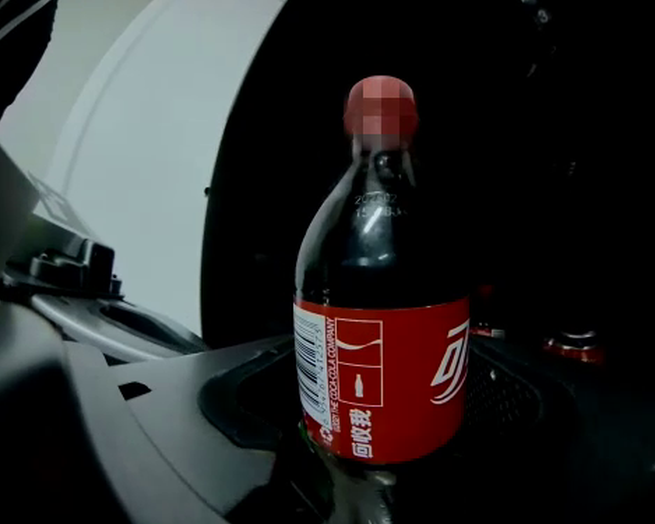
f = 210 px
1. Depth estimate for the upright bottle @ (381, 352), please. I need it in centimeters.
In this image, the depth of the upright bottle @ (381, 352) is roughly 5.6 centimeters.
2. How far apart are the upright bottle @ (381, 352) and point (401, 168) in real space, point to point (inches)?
The real-world distance between the upright bottle @ (381, 352) and point (401, 168) is approximately 2.4 inches.
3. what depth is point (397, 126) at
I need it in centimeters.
The range from the camera to point (397, 126) is 6.8 centimeters.
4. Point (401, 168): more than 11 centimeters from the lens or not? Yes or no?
No
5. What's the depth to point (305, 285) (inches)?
In this image, the depth of point (305, 285) is roughly 2.8 inches.
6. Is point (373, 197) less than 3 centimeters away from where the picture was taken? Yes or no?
No
